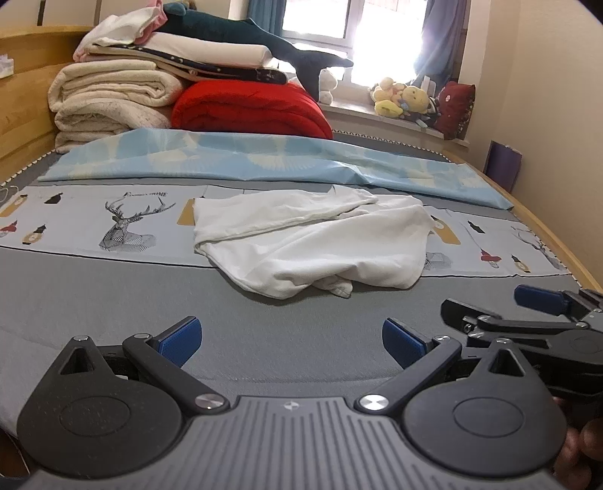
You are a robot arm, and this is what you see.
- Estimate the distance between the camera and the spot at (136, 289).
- 381 millimetres
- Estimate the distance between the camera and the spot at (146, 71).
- 752 millimetres
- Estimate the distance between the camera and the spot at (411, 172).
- 963 millimetres
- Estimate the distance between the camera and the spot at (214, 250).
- 470 millimetres
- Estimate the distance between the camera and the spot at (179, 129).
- 857 millimetres
